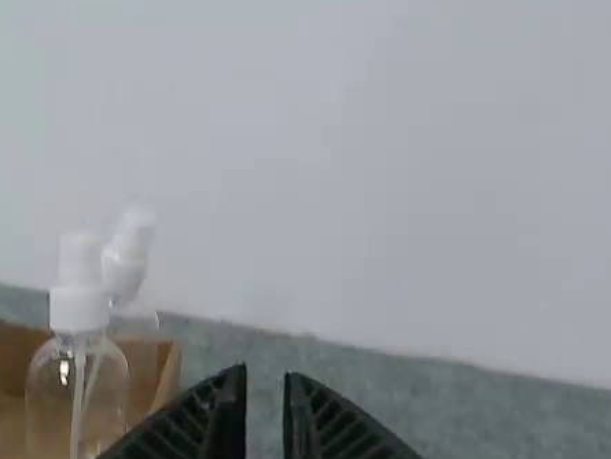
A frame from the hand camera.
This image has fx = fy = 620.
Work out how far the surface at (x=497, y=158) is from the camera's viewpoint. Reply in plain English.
The surface at (x=497, y=158) appears at a camera distance of 45.9 cm.
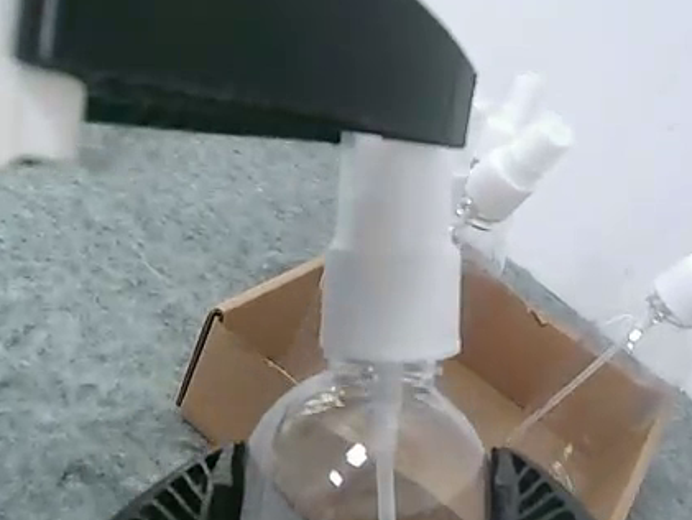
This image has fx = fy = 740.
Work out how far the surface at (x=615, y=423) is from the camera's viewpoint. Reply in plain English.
The surface at (x=615, y=423) appears at a camera distance of 34.1 cm.
